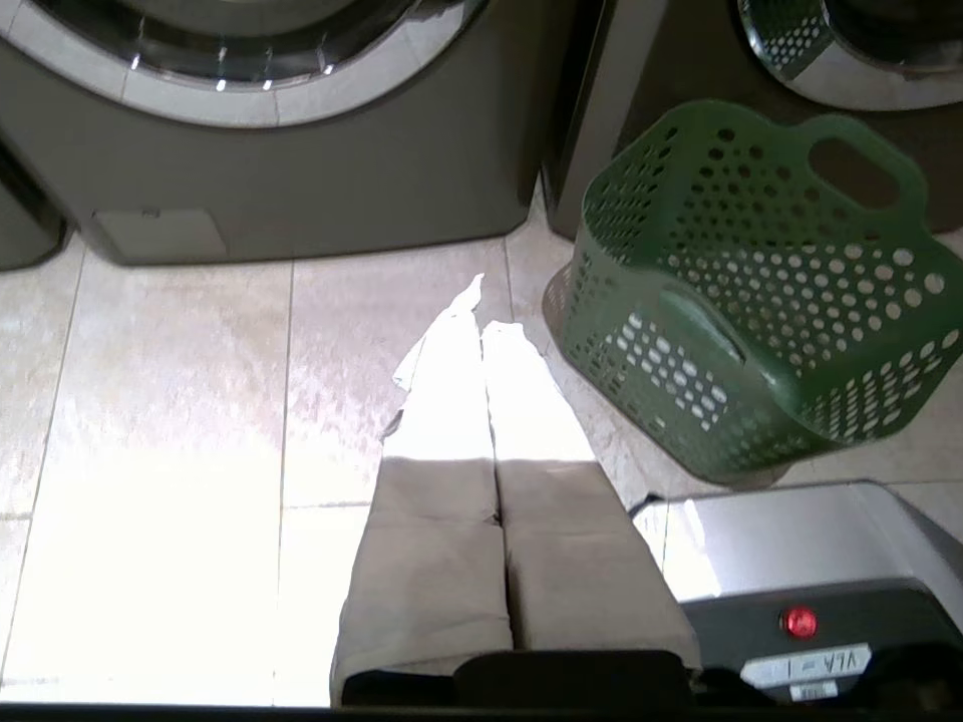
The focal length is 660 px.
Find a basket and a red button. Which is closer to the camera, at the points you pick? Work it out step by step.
Basket: pixel (764, 292), depth ≈ 87.7 cm
Red button: pixel (798, 623), depth ≈ 56.1 cm
Compare the depths: 56.1 < 87.7
Closer to the camera: red button
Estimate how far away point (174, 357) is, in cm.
98.1
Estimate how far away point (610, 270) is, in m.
0.674
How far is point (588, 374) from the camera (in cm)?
90.8
